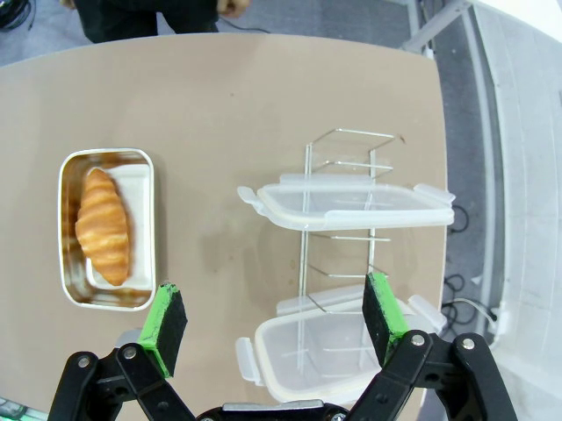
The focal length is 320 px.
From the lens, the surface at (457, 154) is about 142.5cm away.
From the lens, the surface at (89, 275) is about 37.3cm away.
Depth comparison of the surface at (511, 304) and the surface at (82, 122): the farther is the surface at (511, 304).
